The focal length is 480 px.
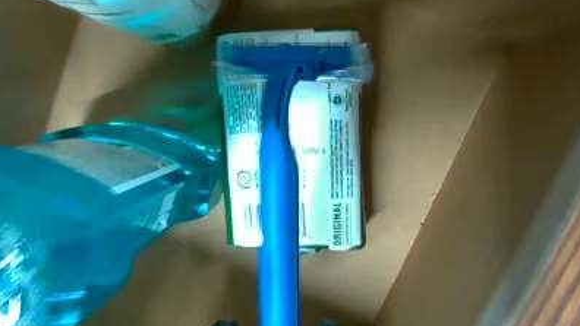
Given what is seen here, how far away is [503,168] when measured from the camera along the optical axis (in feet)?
0.503

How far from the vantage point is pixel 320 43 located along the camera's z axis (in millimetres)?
181

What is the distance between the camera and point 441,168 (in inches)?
8.22

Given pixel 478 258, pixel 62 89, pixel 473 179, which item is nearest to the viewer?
pixel 478 258

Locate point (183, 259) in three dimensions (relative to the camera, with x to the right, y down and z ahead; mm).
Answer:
(-51, 47, 228)

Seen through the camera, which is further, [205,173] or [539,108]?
[205,173]

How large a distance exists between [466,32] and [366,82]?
0.149ft

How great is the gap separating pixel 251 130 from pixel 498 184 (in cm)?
9.1

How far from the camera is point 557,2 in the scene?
0.418 feet

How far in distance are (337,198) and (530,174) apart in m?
0.075

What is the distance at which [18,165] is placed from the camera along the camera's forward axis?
0.111 meters

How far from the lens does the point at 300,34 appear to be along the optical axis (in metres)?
0.182

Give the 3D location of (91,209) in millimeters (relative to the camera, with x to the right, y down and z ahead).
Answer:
(-48, 11, 113)

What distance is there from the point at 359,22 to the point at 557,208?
120 mm

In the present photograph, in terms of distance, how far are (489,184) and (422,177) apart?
5.2 cm

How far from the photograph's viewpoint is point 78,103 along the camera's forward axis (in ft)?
0.732

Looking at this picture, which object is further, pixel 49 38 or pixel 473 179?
pixel 49 38

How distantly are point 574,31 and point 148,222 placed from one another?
0.138 metres

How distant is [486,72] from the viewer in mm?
201

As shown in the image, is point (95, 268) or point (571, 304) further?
point (571, 304)

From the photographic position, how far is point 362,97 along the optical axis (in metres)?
0.208

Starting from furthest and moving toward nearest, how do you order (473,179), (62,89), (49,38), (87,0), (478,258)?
(62,89) > (49,38) > (473,179) > (478,258) > (87,0)

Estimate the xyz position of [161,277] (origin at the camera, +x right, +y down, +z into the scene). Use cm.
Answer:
(-6.3, 5.6, 23.0)
